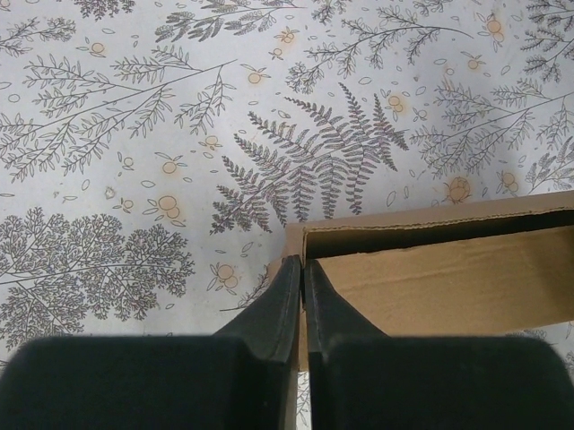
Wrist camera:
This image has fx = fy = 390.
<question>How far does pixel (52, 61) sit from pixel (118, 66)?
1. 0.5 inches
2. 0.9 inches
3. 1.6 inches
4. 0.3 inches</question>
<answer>3. 1.6 inches</answer>
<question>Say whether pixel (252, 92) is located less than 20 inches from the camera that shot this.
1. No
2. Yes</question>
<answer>2. Yes</answer>
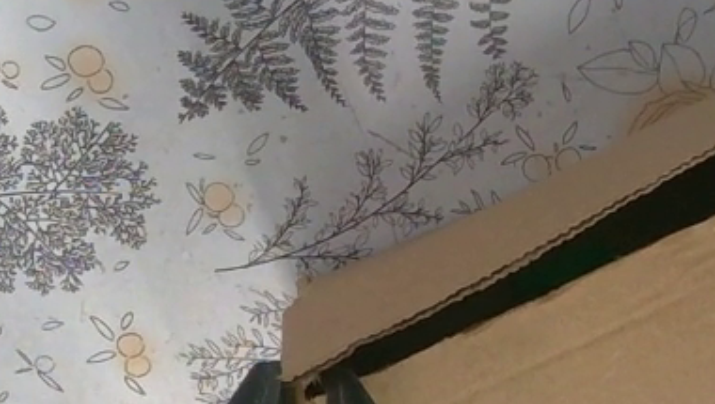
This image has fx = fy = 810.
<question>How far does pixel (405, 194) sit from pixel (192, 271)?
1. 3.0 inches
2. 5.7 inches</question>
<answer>1. 3.0 inches</answer>
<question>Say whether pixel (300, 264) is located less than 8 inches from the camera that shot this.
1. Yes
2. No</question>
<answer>2. No</answer>
